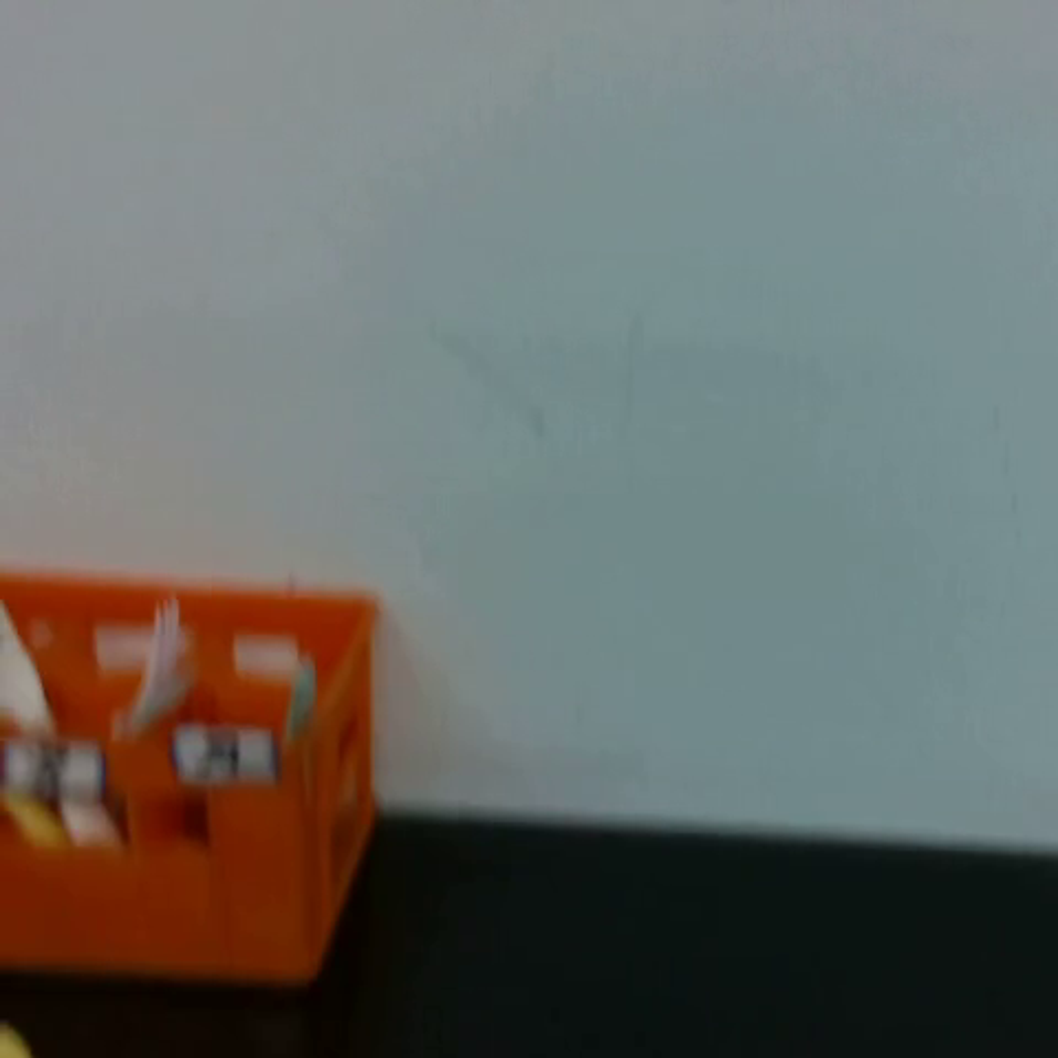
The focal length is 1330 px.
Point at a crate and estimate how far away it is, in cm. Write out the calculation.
Position in the image: (228, 880)
Edges: (172, 978), (193, 586)
Size in pixels = √((193 - 172)² + (978 - 586)²) = 393 px
Real size ≈ 17.5 cm
Distance = focal length × real size / size in pixels = 1330 × 17.5 / 393 = 59.2 cm
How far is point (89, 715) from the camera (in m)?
0.580
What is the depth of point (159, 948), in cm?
56.4
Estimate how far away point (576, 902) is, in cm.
63.2
